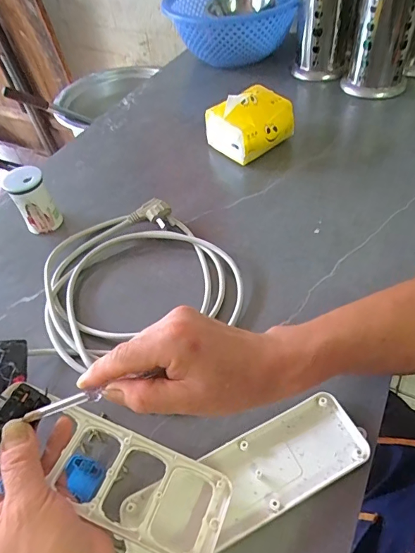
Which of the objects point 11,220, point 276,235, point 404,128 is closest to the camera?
point 276,235

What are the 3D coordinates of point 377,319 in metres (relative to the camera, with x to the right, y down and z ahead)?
(0.135, 0.034, 0.312)

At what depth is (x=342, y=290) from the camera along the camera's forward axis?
45.1 centimetres

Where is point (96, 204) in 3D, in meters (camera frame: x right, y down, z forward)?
(-0.166, -0.108, 0.599)

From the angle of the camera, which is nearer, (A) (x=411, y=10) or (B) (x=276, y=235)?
(B) (x=276, y=235)

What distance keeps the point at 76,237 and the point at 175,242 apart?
12.8 cm

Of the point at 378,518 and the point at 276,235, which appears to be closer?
the point at 378,518

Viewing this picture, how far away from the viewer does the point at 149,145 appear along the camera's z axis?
0.68m

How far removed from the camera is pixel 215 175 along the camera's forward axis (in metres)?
0.62

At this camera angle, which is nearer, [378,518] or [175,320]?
[175,320]

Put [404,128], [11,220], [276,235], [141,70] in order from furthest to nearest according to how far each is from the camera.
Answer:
[141,70] → [404,128] → [11,220] → [276,235]

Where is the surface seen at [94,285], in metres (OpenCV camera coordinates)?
(-0.137, 0.011, 0.492)

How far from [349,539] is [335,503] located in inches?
0.99

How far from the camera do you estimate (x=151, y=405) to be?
26.9 cm

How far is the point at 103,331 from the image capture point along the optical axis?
43.5 centimetres

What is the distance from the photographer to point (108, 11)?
109.5 centimetres

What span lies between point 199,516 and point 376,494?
252 mm

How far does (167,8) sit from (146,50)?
1.291ft

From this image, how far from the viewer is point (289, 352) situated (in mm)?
286

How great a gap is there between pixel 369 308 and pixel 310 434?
0.13m

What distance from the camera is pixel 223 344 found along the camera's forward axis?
27.3 cm

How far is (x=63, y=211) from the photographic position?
600mm

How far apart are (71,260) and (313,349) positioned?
342 millimetres
